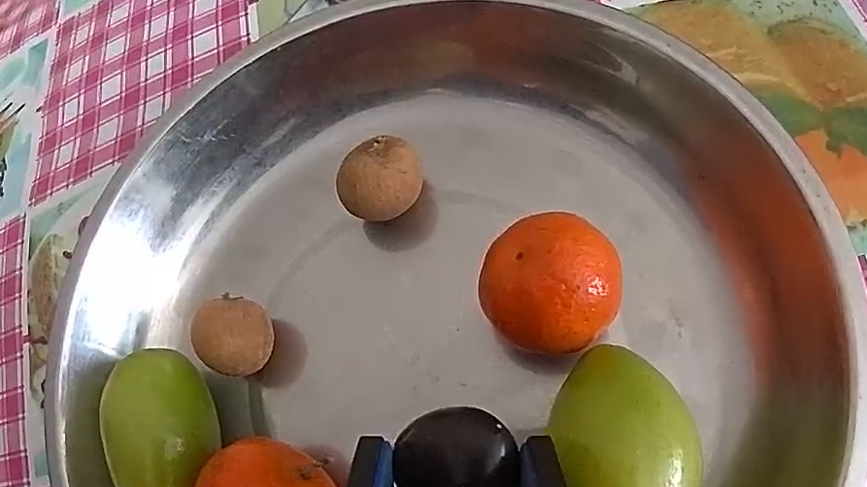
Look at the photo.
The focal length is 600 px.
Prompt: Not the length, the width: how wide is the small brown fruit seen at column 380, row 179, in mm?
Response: 25 millimetres.

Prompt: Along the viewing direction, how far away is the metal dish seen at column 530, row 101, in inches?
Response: 7.2 inches.

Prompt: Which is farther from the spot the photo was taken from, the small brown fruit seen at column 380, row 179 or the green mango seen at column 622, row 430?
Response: The small brown fruit.

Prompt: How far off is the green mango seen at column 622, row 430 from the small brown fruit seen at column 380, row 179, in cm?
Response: 9.4 centimetres.

